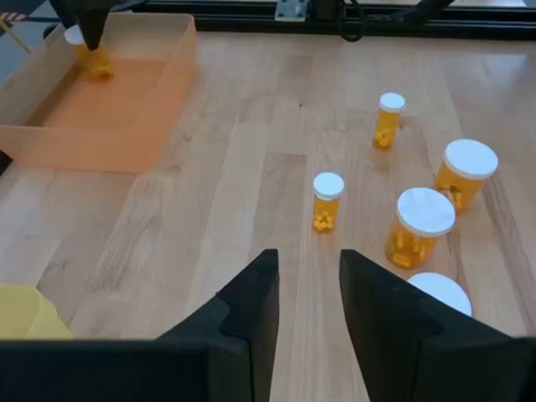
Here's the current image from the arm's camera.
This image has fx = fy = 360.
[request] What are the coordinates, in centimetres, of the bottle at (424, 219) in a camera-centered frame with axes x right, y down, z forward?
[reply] [11.4, 1.1, 27.9]
